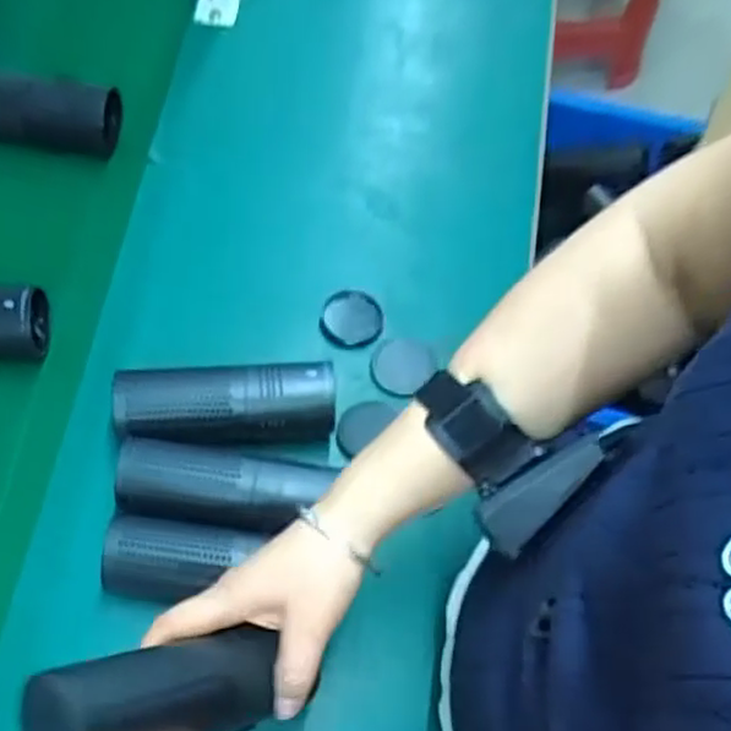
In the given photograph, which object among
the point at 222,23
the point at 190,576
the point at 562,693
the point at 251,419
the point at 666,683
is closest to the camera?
the point at 666,683

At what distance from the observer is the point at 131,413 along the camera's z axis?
1.822ft

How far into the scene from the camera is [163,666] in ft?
1.199

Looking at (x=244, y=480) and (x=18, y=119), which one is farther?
(x=18, y=119)

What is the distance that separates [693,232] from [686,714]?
234 mm

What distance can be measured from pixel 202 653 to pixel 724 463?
264 mm

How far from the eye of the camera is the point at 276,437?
1.931 ft

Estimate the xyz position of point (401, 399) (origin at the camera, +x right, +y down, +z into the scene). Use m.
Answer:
(0.025, 0.030, 0.643)

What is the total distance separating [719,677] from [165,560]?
1.218 ft

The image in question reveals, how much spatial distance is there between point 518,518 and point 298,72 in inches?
22.80

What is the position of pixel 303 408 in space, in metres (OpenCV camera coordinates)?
(-0.047, 0.032, 0.574)

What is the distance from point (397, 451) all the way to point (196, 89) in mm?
553

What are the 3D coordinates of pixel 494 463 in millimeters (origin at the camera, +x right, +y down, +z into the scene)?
(63, 52, 415)

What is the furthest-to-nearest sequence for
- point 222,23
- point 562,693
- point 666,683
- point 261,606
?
point 222,23, point 261,606, point 562,693, point 666,683

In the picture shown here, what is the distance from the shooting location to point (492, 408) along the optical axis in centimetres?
40.9

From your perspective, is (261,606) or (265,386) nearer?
(261,606)

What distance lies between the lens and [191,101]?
2.714 ft

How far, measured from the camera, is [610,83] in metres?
2.097

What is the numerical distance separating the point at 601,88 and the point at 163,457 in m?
1.842

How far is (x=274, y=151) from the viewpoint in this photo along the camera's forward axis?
856 mm

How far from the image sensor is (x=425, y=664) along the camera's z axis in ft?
1.913

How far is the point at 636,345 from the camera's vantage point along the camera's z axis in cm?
40.0
